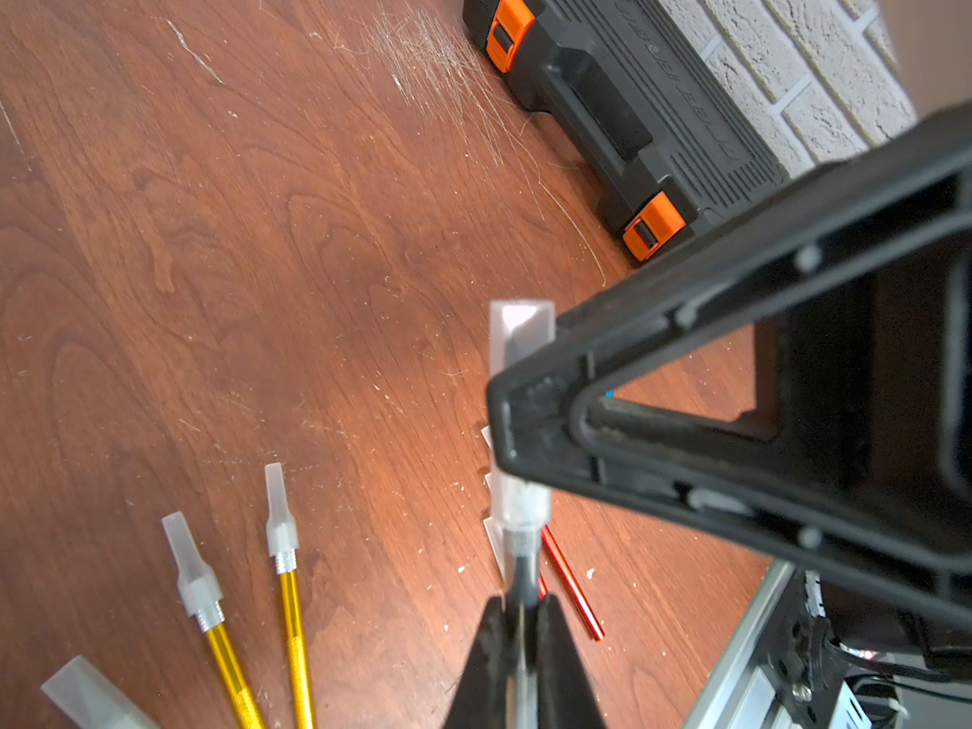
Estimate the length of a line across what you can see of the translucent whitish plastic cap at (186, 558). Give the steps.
Actual size ≈ 4.2 cm
Opposite edges: (169, 514), (207, 609)
Size in pixels = √((207 - 169)² + (609 - 514)²) = 102 px
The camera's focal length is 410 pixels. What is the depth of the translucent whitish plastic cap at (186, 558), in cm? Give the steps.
Depth = focal length × actual size / size in pixels = 410 × 4.2 / 102 = 16.9 cm
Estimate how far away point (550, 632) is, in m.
0.08
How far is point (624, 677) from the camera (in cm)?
25.5
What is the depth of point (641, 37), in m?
0.43
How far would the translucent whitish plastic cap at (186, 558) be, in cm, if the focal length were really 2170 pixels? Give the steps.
Depth = focal length × actual size / size in pixels = 2170 × 4.2 / 102 = 89.4 cm
